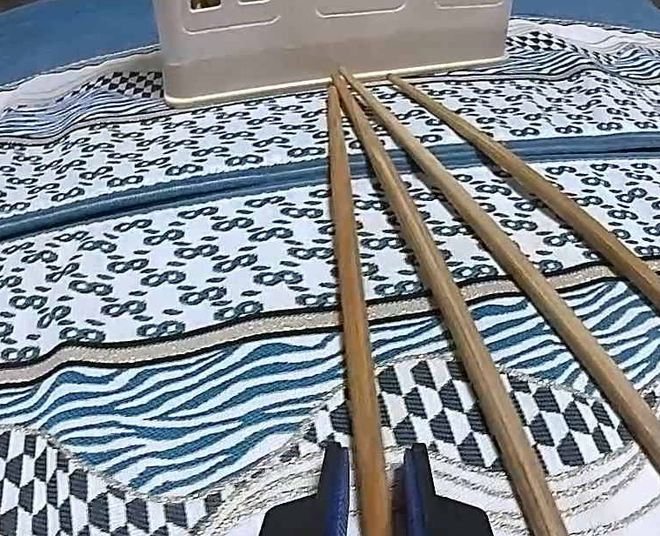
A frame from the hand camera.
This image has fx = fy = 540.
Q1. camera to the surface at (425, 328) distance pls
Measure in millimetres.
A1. 155 millimetres

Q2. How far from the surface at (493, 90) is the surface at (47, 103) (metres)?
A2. 0.244 metres

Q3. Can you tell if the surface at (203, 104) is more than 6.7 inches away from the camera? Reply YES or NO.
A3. YES

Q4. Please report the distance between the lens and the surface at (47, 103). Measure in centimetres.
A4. 26.6 centimetres

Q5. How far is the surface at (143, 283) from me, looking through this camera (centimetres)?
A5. 17.1 centimetres

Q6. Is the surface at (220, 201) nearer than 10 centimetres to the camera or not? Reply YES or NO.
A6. NO

